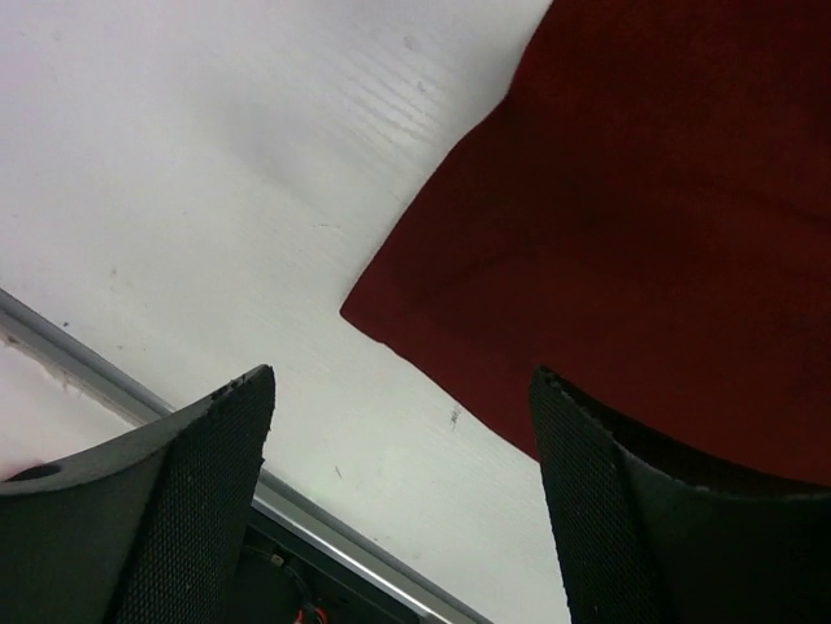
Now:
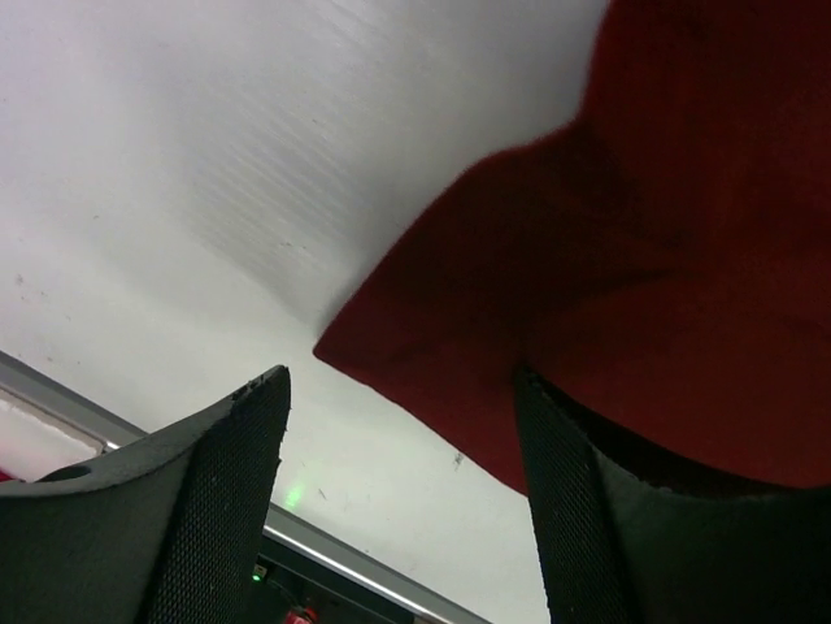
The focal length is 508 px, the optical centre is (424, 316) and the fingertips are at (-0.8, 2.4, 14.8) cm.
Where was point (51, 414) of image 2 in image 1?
[110, 398]
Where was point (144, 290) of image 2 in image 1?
[208, 274]
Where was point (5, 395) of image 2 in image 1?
[77, 381]
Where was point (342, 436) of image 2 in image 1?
[357, 402]
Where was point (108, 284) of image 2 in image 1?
[182, 271]
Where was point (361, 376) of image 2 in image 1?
[374, 334]
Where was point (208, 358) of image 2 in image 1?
[251, 329]
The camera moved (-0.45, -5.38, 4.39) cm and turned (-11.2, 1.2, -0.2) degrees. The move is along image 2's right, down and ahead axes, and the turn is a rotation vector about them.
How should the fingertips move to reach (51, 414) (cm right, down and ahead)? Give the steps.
Match in image 1: (110, 398)
Lens distortion: small
Corrected for the turn = (110, 398) rotated by (11.2, -1.2, 0.2) degrees = (99, 297)
Disparity in y = 297 - 414 = -117 px
Pixels from centre = 297 - 316 = -19 px
Depth = (focal length × move down - pixels from centre × move ahead) / disparity = (508 × (-5.38) - (-19) × 4.39) / (-117) = (-2733.04 - (-83.41)) / (-117) = -2649.63 / (-117) = 22.6 cm
Right of the camera ≈ -16.8 cm
Down from the camera ≈ 4.4 cm
Offset = (right, down, depth) - fingertips = (-16.8, 4.4, 22.6) - (-0.8, 2.4, 14.8) = (-16.0, 2.0, 7.8) cm
Between the fingers? no
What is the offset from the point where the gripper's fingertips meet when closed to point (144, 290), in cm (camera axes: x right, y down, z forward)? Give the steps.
Match in image 1: (208, 274)
Lens distortion: small
Corrected for the turn = (208, 274) rotated by (11.2, -1.2, 0.2) degrees = (187, 169)
Disparity in y = 169 - 290 = -121 px
Pixels from centre = 169 - 316 = -147 px
Depth = (focal length × move down - pixels from centre × move ahead) / disparity = (508 × (-5.38) - (-147) × 4.39) / (-121) = (-2733.04 - (-645.33)) / (-121) = -2087.71 / (-121) = 17.3 cm
Right of the camera = (x - centre x) × depth / focal length = (144 - 424) × 17.3 / 508 = -9.5 cm
Down from the camera = (y - centre y) × depth / focal length = (290 - 316) × 17.3 / 508 = -0.9 cm
Offset = (right, down, depth) - fingertips = (-9.5, -0.9, 17.3) - (-0.8, 2.4, 14.8) = (-8.7, -3.3, 2.5) cm
Between the fingers? no
